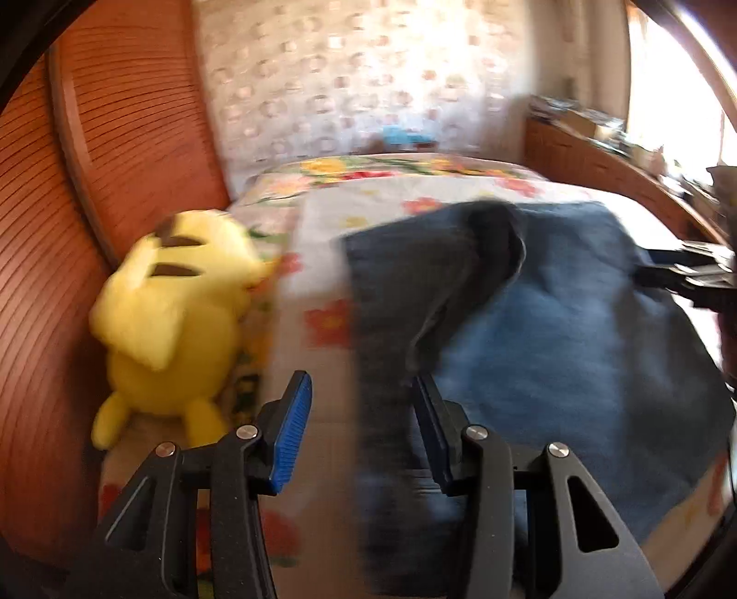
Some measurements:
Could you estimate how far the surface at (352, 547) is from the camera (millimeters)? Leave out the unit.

96

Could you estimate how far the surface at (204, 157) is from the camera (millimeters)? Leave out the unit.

811

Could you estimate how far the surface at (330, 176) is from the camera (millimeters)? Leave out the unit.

1043

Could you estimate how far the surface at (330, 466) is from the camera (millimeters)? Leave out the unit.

125

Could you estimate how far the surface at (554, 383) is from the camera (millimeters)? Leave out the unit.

123

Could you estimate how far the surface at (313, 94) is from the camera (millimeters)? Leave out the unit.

1440

